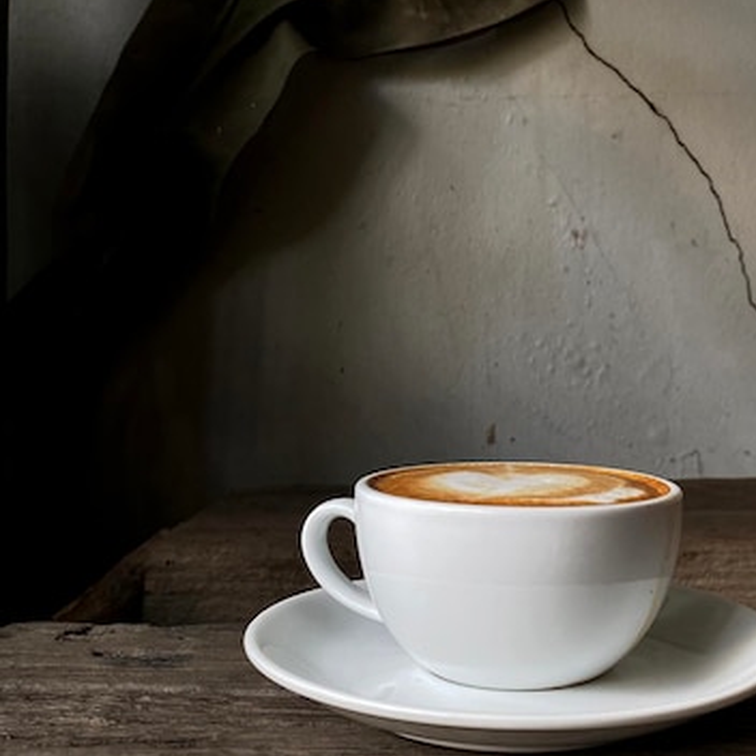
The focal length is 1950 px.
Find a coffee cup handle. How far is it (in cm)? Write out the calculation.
Pixel: (325, 557)
Edges: (316, 507), (355, 613)
Span in pixels = sqrt((355 - 316)^2 + (613 - 507)^2) = 113 px
Physical span: about 3.3 cm
Distance from the camera = focal length * physical span / span in pixels = 1950 * 3.3 / 113 = 56.9 cm
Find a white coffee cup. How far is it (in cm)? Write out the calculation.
Pixel: (507, 565)
Edges: (306, 561), (671, 570)
Span in pixels = sqrt((671 - 306)^2 + (570 - 561)^2) = 365 px
Physical span: about 9.9 cm
Distance from the camera = focal length * physical span / span in pixels = 1950 * 9.9 / 365 = 52.9 cm
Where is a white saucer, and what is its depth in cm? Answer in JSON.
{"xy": [520, 720], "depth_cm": 49.2}
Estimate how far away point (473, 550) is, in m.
0.517
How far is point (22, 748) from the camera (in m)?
0.529
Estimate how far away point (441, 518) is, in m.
0.520
